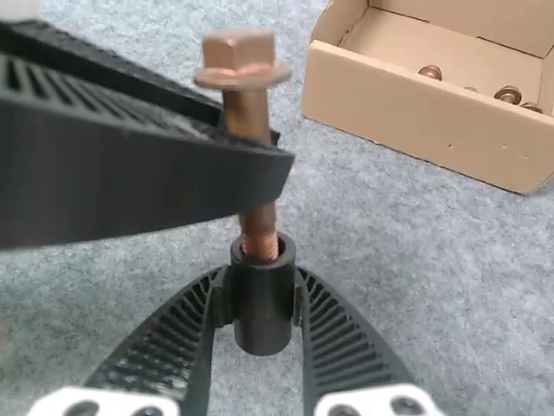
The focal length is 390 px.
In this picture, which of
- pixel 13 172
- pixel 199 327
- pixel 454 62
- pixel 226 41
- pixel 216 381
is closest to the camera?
pixel 13 172

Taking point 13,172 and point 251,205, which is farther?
point 251,205

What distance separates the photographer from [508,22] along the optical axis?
14.62 inches

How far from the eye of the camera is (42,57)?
0.261ft

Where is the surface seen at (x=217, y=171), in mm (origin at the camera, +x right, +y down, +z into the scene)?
(-12, -7, 71)

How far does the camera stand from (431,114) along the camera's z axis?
0.27 meters

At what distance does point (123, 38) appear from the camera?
14.12 inches

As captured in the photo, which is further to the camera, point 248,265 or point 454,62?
point 454,62

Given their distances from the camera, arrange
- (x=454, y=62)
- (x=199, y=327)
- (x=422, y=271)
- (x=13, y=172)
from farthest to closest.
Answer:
(x=454, y=62) > (x=422, y=271) > (x=199, y=327) > (x=13, y=172)

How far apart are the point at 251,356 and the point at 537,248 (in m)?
0.21

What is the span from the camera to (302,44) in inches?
14.71

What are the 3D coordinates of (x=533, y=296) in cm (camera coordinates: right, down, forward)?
(16.0, 5.7, 25.1)

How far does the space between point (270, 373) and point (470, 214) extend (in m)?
0.18

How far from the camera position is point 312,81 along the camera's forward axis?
0.977ft

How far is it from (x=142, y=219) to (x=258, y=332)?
7.5 centimetres

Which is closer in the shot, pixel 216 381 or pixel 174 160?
pixel 174 160

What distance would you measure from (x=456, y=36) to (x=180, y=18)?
273 millimetres

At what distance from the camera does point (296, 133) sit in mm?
312

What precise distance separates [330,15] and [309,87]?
59mm

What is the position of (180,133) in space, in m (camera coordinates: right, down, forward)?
(-0.017, -0.012, 0.063)

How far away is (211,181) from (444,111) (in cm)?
23.9

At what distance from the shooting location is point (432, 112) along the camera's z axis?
272mm

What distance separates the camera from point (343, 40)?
0.36 metres
